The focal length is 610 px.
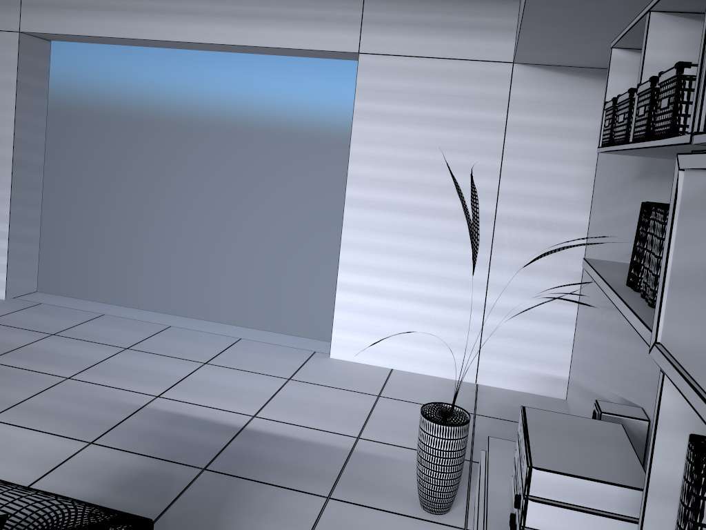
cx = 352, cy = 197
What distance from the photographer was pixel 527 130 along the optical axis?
13.4ft

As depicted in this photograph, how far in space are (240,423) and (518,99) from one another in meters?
2.67

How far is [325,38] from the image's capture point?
4355mm

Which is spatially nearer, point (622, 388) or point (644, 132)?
point (644, 132)

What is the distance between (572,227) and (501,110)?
91cm

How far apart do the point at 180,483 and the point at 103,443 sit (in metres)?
0.54

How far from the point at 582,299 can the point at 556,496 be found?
2452mm

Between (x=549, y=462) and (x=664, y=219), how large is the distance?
751 millimetres

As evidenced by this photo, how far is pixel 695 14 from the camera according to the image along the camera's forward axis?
1.67m

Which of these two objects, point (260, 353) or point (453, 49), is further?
point (260, 353)

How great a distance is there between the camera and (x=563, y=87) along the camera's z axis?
4.01 m

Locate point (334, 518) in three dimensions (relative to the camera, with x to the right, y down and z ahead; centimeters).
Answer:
(-8, 135, 255)

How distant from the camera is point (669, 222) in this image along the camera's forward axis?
1178 mm

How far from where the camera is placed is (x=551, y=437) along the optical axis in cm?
187

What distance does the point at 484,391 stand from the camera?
412cm

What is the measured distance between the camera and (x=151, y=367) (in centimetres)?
397

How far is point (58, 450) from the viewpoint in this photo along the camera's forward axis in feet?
9.40

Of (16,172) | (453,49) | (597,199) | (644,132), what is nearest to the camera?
(644,132)

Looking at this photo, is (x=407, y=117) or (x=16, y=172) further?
(x=16, y=172)

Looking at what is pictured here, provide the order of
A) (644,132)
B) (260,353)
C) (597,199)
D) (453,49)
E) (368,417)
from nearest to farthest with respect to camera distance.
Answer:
(644,132) < (368,417) < (597,199) < (453,49) < (260,353)

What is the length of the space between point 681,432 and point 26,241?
5353mm

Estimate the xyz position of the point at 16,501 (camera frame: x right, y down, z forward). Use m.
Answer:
(-0.88, 0.79, 1.58)

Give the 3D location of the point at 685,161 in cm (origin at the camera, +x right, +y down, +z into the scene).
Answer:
(61, -7, 112)
